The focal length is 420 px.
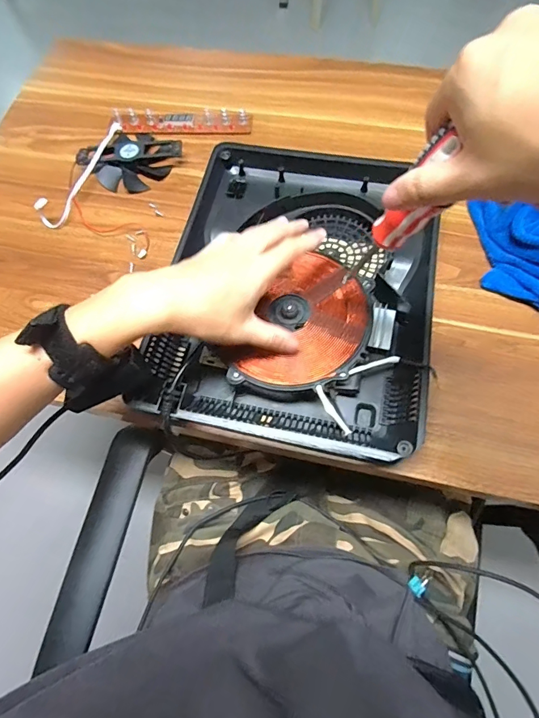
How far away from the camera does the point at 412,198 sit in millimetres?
226

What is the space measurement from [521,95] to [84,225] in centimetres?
51.7

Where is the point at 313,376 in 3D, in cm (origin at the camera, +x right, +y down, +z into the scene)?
(4.1, 1.7, 38.8)

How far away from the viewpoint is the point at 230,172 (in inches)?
20.59

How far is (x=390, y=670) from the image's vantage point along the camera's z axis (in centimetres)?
37.3

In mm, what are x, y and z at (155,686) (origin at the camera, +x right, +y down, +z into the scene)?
(-82, 235, 301)

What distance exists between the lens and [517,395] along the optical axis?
429 mm

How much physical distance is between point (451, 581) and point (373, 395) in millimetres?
265

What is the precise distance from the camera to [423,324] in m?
0.405

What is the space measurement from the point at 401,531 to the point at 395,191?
0.423 metres

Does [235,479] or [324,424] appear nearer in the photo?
[324,424]

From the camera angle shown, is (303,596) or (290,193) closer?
(303,596)

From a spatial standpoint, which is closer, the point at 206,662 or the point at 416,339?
the point at 206,662

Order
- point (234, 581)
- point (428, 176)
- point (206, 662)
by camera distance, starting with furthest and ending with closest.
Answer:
point (234, 581) → point (206, 662) → point (428, 176)

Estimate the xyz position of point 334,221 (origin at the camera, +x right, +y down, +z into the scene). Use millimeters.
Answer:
(78, -165, 502)

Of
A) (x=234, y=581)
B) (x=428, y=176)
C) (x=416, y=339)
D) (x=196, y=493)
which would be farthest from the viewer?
(x=196, y=493)

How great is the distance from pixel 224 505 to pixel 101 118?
23.44 inches

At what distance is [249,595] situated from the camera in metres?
0.435

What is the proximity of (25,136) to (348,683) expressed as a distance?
2.540 feet

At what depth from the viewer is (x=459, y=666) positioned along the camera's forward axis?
451 mm

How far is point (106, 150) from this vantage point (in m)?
0.572

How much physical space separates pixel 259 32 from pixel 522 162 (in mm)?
2484

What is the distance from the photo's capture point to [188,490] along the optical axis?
22.14 inches
